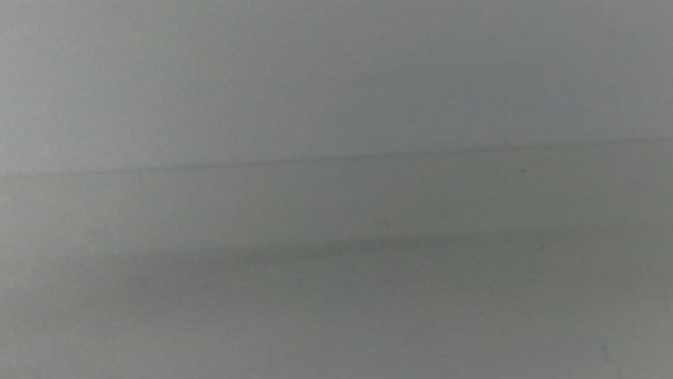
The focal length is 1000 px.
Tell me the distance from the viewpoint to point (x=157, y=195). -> Roughly 63.3 cm
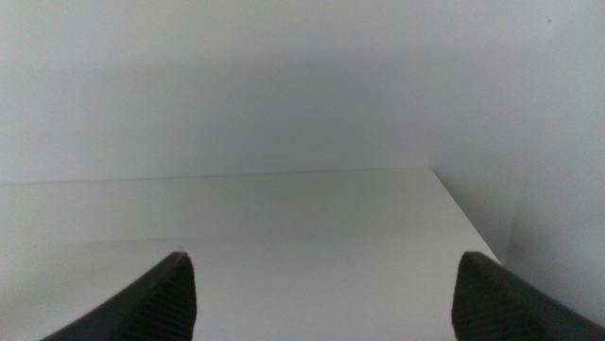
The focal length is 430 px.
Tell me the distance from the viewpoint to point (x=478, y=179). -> Roughly 66.7 cm
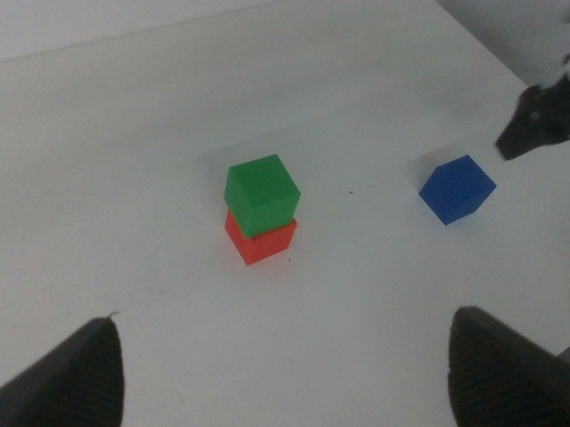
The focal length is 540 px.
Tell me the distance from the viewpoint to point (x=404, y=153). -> Roughly 64.9 cm
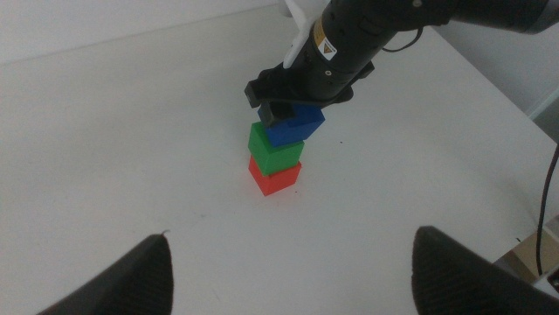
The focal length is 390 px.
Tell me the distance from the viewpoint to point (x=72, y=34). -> Roughly 62.1 cm
